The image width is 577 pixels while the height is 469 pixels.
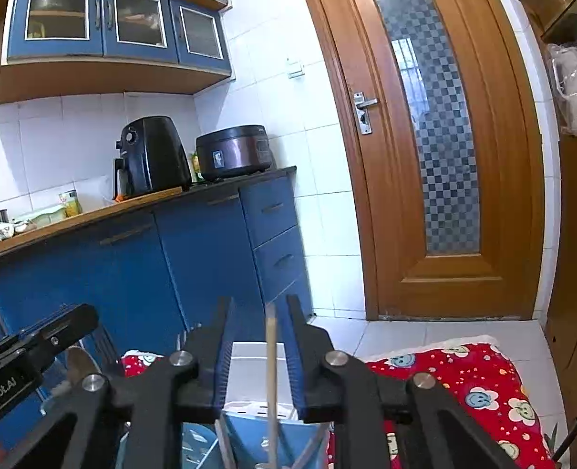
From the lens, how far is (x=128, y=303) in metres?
0.63

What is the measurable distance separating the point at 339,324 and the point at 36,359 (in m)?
1.44

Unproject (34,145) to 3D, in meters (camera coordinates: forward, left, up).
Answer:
(0.745, 0.936, 0.336)

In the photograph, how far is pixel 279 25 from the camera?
1.14 metres

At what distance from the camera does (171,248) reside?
76.2cm

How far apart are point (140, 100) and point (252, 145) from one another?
63.0 centimetres

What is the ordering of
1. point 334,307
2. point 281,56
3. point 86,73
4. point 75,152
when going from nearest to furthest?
point 86,73 → point 75,152 → point 281,56 → point 334,307

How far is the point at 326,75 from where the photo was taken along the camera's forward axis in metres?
1.14

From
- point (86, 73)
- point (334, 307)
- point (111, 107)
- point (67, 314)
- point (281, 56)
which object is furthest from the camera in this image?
point (334, 307)

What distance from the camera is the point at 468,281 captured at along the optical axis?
3.644 feet

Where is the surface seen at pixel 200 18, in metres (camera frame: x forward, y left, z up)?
(1.110, 0.401, 1.074)

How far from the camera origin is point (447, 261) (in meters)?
1.15

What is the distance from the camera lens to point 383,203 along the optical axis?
1.21 metres

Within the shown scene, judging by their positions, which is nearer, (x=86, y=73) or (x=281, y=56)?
(x=86, y=73)

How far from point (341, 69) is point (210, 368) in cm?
129.7

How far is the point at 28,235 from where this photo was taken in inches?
15.77

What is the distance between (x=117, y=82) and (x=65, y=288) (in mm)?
920

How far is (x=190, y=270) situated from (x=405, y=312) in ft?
3.35

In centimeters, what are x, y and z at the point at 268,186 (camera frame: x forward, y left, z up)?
(119.3, 8.2, 19.8)

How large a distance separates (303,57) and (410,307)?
1258 millimetres

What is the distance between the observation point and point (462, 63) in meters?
0.87

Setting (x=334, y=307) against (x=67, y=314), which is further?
(x=334, y=307)

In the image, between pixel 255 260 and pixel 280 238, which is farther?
pixel 280 238
